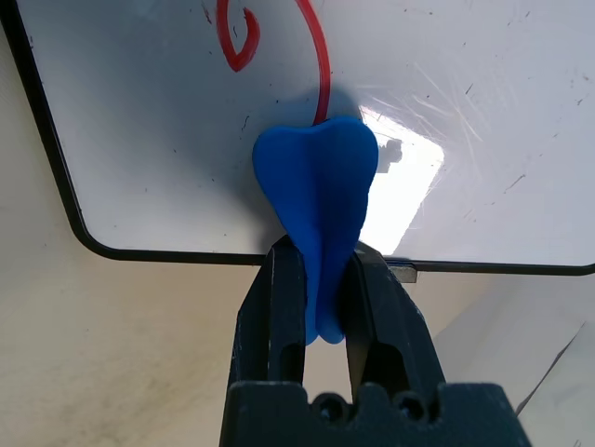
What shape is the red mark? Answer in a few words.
A curved line with a curl
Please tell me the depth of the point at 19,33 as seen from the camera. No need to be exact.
9 cm.
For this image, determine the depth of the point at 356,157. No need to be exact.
10 cm.
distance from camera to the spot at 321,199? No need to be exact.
10 cm.
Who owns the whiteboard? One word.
Unknown
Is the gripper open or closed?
The gripper is closed around a blue object.
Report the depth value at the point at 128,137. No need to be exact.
11 cm.
